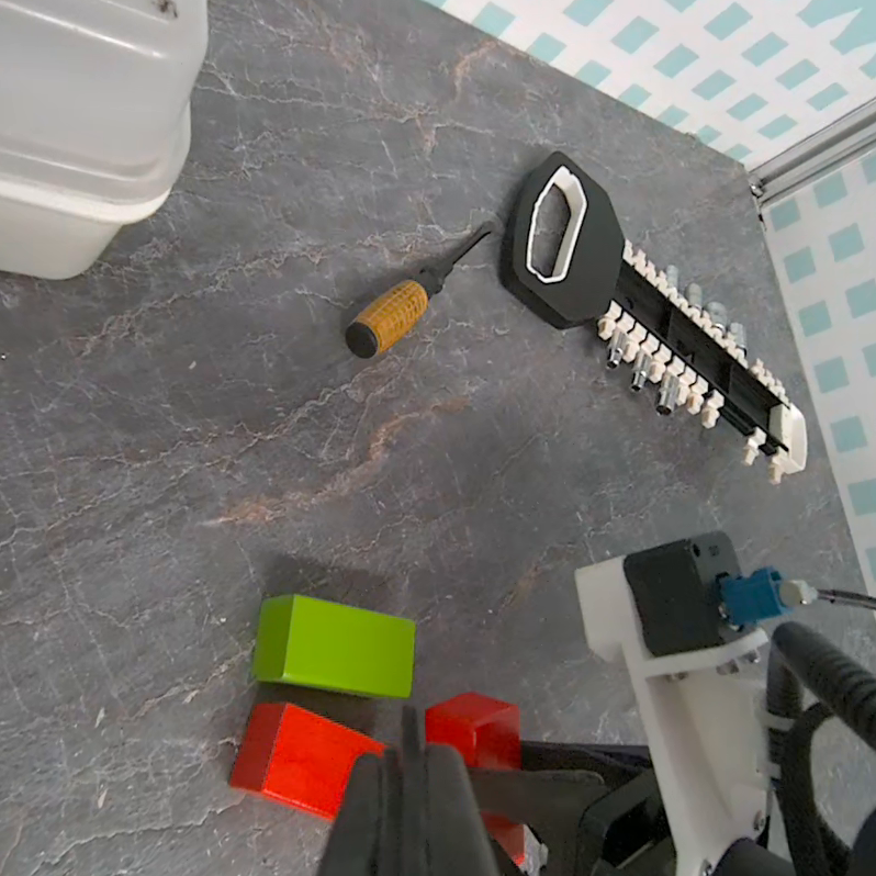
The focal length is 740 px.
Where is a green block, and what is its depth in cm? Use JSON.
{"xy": [329, 647], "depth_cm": 28.8}
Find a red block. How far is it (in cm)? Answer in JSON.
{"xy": [300, 752], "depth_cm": 26.9}
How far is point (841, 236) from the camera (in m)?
0.773
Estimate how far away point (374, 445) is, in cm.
36.9
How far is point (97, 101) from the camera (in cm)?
20.9
